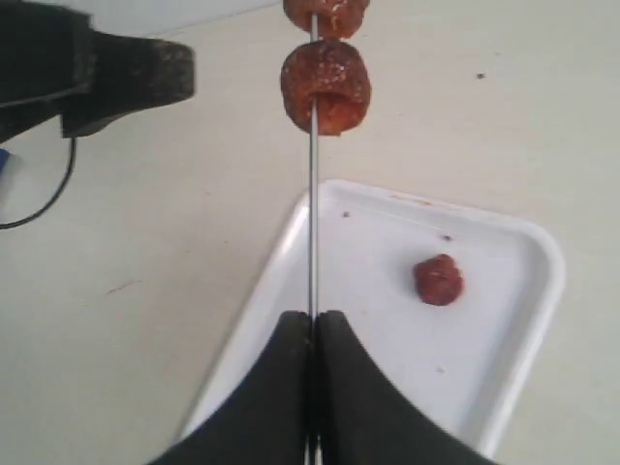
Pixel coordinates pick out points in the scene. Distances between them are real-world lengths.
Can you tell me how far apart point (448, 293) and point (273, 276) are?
14.1cm

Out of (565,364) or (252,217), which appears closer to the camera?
(565,364)

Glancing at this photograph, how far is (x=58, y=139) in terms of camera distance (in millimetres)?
834

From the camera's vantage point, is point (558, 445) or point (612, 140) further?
point (612, 140)

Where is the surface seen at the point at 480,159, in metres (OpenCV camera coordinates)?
(0.104, -0.033, 0.290)

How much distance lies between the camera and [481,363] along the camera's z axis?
0.789 ft

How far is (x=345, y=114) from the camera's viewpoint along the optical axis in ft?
0.394

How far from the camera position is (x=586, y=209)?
240mm

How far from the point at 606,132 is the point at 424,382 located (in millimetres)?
161

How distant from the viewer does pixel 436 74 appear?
0.341 m

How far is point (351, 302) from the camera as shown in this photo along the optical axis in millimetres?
304

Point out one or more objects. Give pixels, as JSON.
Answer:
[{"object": "skewer", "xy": [311, 222]}]

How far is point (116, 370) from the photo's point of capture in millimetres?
444

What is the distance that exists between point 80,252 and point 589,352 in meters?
0.559

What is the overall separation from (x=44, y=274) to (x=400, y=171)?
20.97 inches

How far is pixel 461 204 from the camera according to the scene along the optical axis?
284mm

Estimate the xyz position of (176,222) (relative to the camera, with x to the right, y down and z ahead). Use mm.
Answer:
(-132, 9, 480)

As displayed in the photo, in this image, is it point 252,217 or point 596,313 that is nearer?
point 596,313
